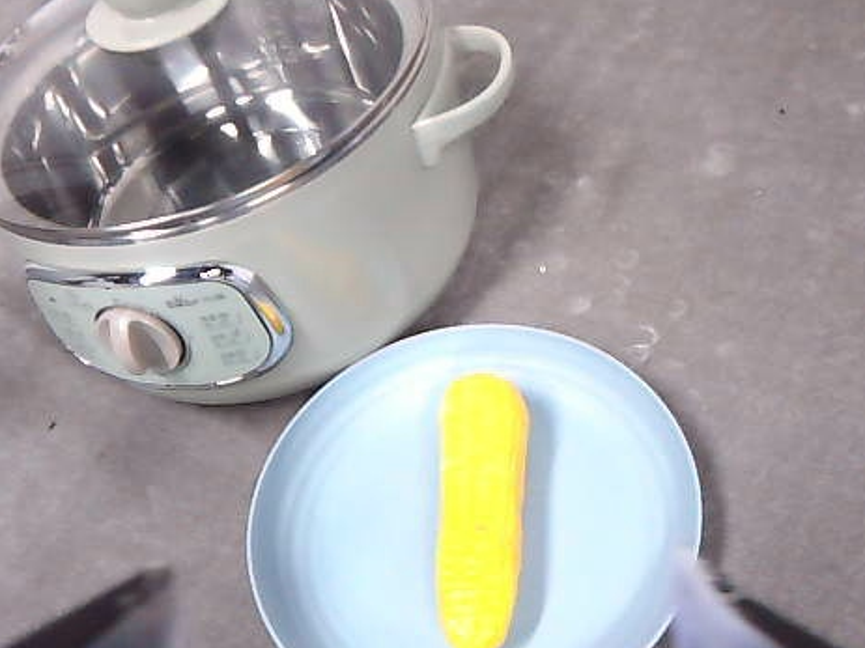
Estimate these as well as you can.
**Question:** If a camera's view just spans the plate at (346, 499), would the knob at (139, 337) at that same distance fit inside it too?
A: yes B: no
**Answer:** A

**Question:** If a card slides sideways across the lens and the corn is still visible after the lid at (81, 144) is hidden, which side did the card come from, right or left?
A: right B: left
**Answer:** B

**Question:** In a mirror-image copy of this picture, where would the lid be relative to the corn: right or left?
A: left B: right
**Answer:** B

**Question:** Which of the knob or the plate at (346, 499) would a compact lightbox less easily hold for photographing?
A: the plate B: the knob
**Answer:** A

**Question:** Which way should the camera turn, left or right, for the knob to leave the frame before whatever is at the centre of the current view does?
A: left B: right
**Answer:** B

